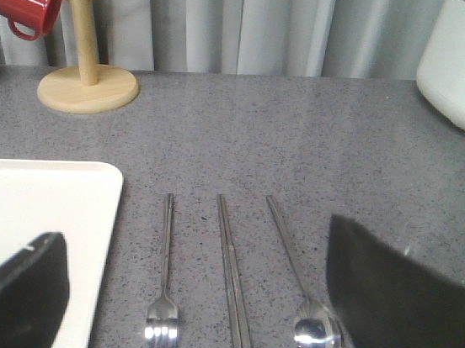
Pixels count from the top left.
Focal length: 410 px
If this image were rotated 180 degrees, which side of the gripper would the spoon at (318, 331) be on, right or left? left
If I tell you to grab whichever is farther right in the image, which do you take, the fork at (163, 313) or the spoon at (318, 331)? the spoon
